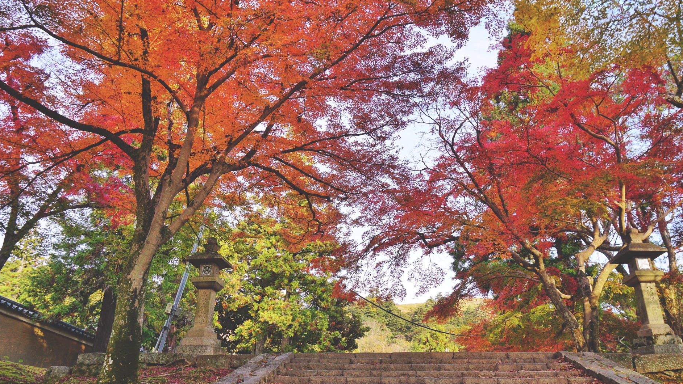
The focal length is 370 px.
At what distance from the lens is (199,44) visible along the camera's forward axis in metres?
7.37

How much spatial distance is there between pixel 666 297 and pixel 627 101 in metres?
5.29

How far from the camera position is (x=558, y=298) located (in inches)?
365

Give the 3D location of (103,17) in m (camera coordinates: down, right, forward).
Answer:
(-3.34, -4.58, 7.10)

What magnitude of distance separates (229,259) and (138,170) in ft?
36.8

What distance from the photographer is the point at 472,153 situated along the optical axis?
10.1 meters

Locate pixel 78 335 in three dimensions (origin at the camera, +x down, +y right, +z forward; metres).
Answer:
(6.41, -11.75, 16.56)

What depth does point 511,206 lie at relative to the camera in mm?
10834

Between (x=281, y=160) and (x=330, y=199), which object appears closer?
(x=281, y=160)

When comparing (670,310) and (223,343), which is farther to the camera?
(223,343)

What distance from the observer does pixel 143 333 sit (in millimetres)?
17356

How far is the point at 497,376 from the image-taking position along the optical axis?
6892mm

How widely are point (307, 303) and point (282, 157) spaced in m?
10.8

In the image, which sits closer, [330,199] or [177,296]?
[330,199]

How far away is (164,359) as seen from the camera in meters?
7.63

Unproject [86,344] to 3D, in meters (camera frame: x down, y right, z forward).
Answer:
(7.14, -11.93, 17.36)

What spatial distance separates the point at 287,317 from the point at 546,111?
1271 cm

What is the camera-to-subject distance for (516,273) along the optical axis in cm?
1087

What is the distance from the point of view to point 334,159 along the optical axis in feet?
32.0

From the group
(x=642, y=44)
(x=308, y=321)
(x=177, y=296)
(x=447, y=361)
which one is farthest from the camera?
(x=308, y=321)

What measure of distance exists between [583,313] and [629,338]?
332 centimetres

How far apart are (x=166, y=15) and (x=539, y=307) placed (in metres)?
13.2

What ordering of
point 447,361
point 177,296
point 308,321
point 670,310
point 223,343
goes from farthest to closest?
point 223,343 → point 308,321 → point 177,296 → point 670,310 → point 447,361
